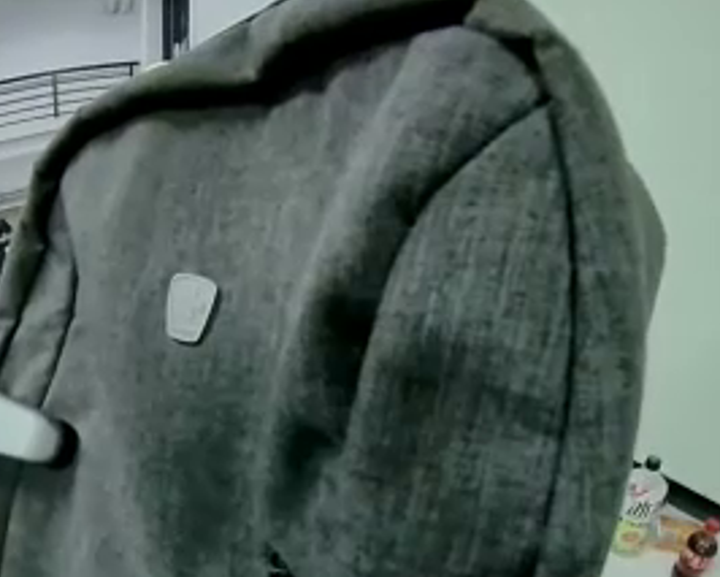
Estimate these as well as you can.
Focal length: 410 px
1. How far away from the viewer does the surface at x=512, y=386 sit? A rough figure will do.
~7 cm
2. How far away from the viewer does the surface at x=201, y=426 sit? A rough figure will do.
~12 cm
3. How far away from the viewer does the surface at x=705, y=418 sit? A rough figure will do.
~62 cm
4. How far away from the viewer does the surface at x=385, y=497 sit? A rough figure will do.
~7 cm
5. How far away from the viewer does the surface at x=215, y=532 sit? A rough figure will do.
~10 cm
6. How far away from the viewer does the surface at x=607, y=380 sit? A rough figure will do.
~6 cm
